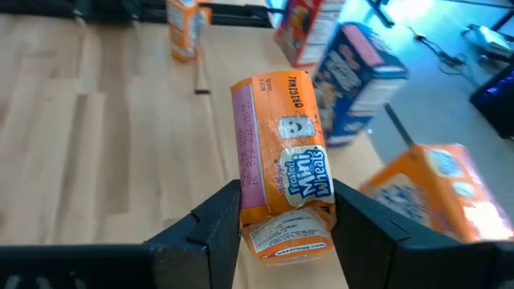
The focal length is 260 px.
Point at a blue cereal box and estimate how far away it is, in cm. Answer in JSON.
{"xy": [361, 75], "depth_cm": 23.0}
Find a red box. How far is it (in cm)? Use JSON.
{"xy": [303, 33], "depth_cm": 35.0}
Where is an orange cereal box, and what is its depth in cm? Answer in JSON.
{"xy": [429, 185], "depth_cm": 17.6}
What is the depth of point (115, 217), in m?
0.358
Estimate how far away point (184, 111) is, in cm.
48.6
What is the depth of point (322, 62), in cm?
28.4
